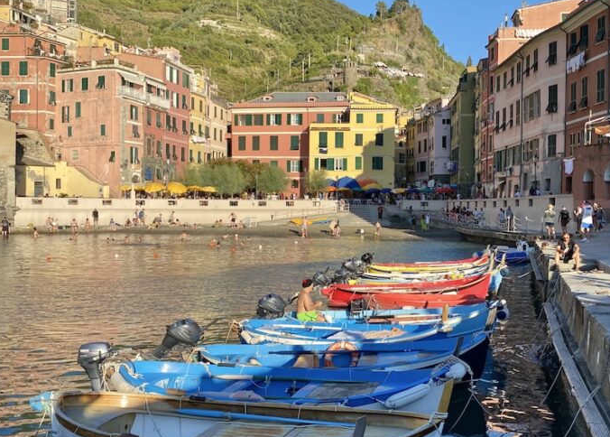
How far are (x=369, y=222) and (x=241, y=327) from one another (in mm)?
50998

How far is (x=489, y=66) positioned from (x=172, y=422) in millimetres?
59298

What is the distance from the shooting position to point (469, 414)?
12.5 m

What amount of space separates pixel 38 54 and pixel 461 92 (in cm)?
4503

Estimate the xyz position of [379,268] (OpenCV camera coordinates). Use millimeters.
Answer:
(2766, 1850, 26536)

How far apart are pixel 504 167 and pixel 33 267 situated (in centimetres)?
3671

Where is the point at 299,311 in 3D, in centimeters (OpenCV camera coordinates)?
(-13, 221, 1721)

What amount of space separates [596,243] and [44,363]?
73.7 feet

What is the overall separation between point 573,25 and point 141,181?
45541 millimetres

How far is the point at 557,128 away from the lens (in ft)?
151

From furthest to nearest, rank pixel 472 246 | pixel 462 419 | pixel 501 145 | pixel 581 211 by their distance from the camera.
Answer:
1. pixel 501 145
2. pixel 472 246
3. pixel 581 211
4. pixel 462 419

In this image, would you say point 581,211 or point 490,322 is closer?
point 490,322

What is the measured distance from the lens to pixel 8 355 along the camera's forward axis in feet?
58.0

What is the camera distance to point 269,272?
3495cm

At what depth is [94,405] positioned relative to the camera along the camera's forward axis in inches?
394

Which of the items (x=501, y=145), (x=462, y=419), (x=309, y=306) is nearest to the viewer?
(x=462, y=419)

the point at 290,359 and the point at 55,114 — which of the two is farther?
the point at 55,114

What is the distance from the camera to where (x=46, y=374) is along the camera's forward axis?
15.7 m

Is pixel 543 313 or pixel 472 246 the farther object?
pixel 472 246

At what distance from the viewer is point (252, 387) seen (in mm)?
11395

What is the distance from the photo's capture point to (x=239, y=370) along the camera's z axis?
1176cm

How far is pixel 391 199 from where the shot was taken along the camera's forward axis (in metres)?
77.9

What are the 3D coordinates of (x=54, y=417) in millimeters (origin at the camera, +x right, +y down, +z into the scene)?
(-3320, 2643, 9935)
